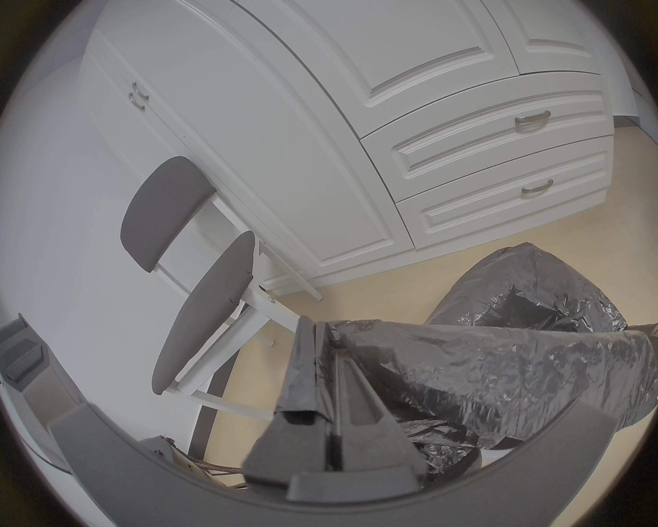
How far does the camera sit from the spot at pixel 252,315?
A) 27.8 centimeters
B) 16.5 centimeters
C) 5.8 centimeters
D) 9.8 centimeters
A) 27.8 centimeters
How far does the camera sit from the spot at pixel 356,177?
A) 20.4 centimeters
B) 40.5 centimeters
B) 40.5 centimeters
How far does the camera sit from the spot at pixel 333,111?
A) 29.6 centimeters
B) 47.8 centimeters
A) 29.6 centimeters
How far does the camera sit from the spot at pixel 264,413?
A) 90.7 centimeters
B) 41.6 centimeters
B) 41.6 centimeters
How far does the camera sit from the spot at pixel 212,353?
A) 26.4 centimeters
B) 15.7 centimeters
A) 26.4 centimeters
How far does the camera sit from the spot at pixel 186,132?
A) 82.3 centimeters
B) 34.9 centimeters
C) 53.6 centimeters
B) 34.9 centimeters
